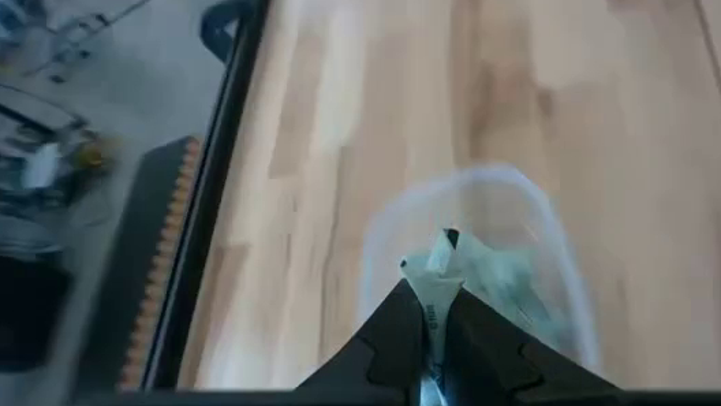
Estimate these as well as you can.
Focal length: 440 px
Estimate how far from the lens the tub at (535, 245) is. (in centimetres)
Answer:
22.3 cm
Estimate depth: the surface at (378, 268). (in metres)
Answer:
0.272 m
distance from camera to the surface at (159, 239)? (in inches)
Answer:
78.3 in
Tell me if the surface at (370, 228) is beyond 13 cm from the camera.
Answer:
yes
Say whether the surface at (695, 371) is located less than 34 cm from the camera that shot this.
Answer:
yes
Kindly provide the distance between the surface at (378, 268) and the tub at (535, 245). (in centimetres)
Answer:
9.5 cm
